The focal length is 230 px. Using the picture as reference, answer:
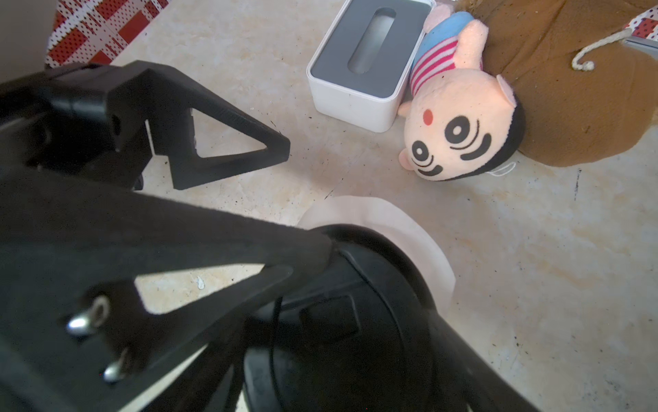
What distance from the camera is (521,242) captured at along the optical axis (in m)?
0.27

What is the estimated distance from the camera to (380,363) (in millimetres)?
85

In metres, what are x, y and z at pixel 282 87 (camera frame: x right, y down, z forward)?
(-0.080, -0.176, 0.377)

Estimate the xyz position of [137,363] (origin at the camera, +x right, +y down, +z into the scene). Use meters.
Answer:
(-0.056, 0.043, 0.066)

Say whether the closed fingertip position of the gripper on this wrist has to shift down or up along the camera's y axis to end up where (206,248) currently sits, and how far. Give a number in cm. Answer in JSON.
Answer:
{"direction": "up", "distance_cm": 4.0}

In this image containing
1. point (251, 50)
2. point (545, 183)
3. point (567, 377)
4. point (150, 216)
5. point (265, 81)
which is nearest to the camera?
point (150, 216)

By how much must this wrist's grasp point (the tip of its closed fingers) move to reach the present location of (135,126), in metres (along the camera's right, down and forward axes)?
(-0.088, -0.082, 0.008)

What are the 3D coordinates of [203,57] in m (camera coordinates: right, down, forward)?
(-0.234, -0.246, 0.421)

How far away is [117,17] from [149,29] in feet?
0.22

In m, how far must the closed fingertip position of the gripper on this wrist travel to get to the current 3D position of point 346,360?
0.01

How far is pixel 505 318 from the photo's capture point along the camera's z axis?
0.24m

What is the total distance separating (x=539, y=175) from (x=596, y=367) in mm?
191

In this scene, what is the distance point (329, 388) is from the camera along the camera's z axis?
0.09m

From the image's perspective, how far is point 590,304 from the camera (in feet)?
0.78

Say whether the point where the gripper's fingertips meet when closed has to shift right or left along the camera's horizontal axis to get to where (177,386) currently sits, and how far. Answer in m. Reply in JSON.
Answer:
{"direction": "left", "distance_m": 0.041}

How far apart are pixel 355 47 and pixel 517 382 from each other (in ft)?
1.30

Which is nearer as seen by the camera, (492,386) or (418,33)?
(492,386)

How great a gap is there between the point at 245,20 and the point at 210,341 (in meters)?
0.53

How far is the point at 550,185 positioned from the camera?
0.28 m

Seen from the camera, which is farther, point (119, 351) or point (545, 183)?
point (545, 183)

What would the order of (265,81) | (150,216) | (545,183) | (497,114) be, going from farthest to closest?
(265,81), (545,183), (497,114), (150,216)

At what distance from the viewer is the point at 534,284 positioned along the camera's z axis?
250 mm

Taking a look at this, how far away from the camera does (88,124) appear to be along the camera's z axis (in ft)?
0.27

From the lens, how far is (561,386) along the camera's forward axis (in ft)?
0.73

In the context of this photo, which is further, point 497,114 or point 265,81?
point 265,81

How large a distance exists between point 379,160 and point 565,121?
18.9cm

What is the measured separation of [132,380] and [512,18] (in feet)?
1.20
